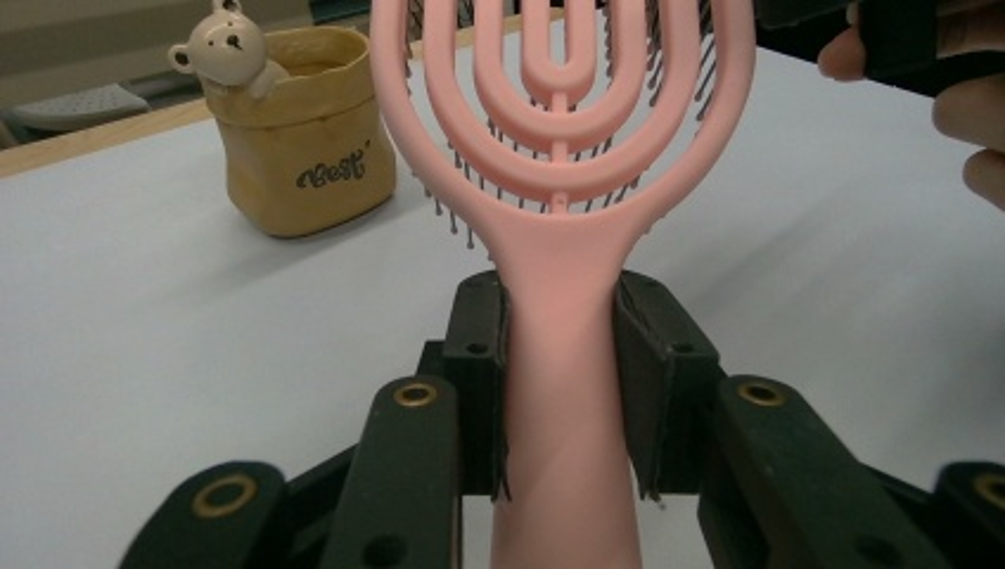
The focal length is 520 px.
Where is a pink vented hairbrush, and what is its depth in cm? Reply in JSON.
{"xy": [546, 183], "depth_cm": 8.2}
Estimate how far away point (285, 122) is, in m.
0.217
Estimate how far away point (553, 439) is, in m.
0.080
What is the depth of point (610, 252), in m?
0.084
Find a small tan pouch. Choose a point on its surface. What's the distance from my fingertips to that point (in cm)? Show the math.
Where the fingertips would meet: pixel (549, 313), depth ≈ 11.2 cm
Small tan pouch: pixel (309, 148), depth ≈ 22.8 cm
Ahead = object depth − fingertip depth = 22.8 − 11.2 = 11.6 cm
Right of the fingertips ≈ -9.6 cm
Down from the fingertips ≈ -6.7 cm
Straight-line distance = √(ahead² + right² + down²) = √(11.6² + (-9.6)² + (-6.7)²) = 16.5 cm
